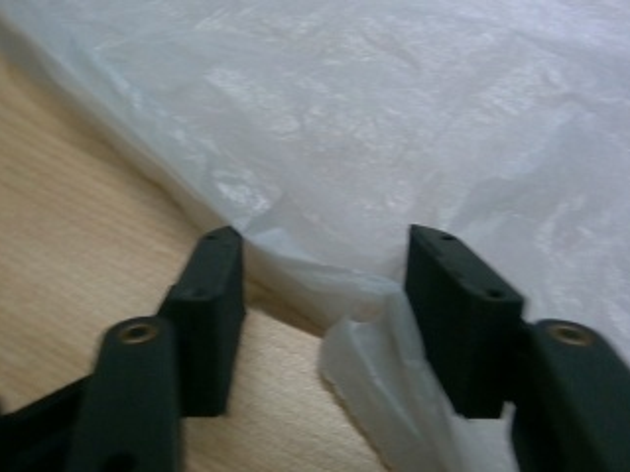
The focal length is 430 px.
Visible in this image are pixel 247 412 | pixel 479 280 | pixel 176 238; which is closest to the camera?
pixel 479 280

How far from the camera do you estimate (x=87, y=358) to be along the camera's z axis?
0.10 meters

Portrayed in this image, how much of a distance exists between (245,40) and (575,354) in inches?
5.95

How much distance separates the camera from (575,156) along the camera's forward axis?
0.452 ft

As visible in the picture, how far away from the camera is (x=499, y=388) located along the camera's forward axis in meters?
0.07

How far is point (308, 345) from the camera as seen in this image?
0.329 feet

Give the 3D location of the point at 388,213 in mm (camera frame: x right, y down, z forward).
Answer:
(20, -6, 120)

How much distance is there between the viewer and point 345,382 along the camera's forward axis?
86 mm

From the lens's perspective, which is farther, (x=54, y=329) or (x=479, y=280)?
(x=54, y=329)

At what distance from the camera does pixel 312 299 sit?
93mm

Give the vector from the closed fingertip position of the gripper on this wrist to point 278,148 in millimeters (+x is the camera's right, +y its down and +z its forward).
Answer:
(-13, -34, 22)

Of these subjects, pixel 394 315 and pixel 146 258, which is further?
pixel 146 258

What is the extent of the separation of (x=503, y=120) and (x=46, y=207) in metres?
0.15

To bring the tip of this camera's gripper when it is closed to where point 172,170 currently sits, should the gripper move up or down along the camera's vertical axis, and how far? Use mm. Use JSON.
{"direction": "up", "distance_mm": 26}

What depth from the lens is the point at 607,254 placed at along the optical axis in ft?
0.39

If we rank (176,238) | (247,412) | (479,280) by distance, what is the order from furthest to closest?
(176,238)
(247,412)
(479,280)

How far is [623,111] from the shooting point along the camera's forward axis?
150 millimetres

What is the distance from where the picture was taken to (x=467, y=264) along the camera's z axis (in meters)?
0.08

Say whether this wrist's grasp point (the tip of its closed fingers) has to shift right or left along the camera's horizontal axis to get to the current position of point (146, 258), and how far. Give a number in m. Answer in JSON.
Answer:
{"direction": "left", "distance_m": 0.047}

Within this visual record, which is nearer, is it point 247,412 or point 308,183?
point 247,412

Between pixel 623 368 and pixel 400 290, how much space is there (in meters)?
0.04

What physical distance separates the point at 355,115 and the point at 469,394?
9.8 centimetres

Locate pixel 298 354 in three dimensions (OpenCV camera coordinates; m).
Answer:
(-0.004, 0.028, 0.102)

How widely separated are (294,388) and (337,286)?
0.03 metres

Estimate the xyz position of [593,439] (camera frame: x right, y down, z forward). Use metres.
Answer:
(0.031, 0.023, 0.050)

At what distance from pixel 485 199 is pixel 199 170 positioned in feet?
0.28

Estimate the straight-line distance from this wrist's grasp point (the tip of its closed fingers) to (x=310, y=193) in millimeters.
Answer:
24
